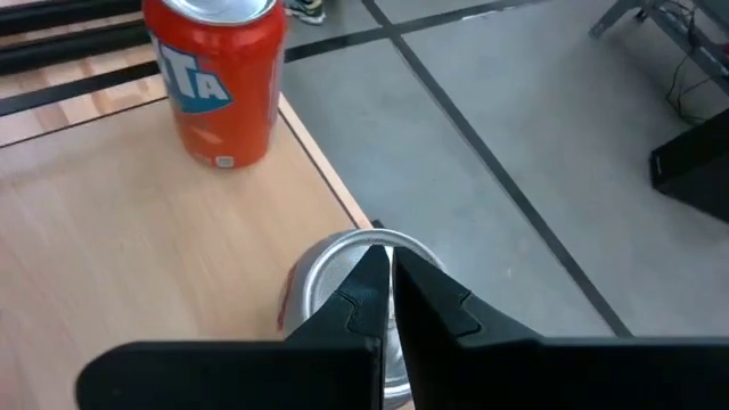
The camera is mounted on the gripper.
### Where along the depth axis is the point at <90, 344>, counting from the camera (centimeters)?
about 19.7 centimeters

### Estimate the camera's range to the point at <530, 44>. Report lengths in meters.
about 2.115 meters

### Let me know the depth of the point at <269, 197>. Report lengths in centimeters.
about 25.9 centimeters

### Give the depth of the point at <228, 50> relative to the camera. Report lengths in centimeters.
about 16.6 centimeters

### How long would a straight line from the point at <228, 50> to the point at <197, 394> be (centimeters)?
about 16.2 centimeters

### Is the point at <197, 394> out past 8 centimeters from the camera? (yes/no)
no

